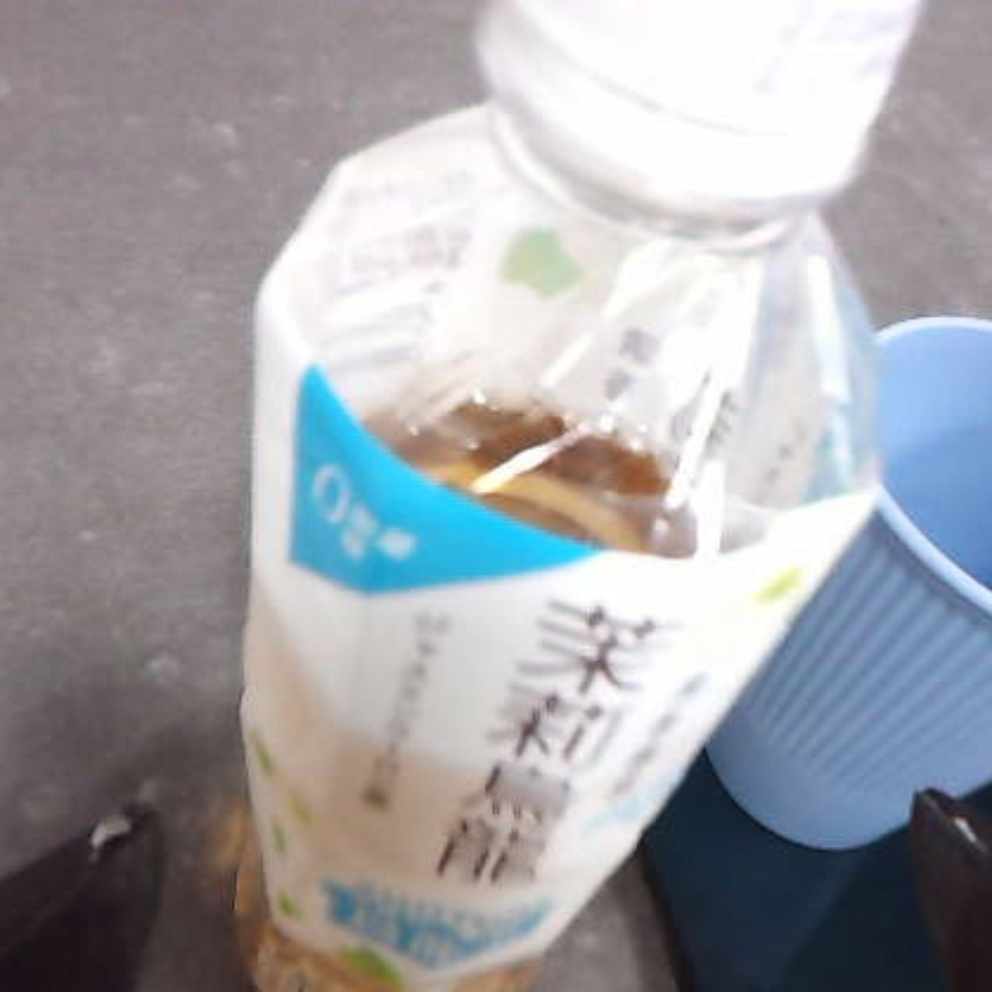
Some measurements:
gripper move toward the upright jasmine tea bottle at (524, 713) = left 0.3 cm, up 2.2 cm and back 1.3 cm
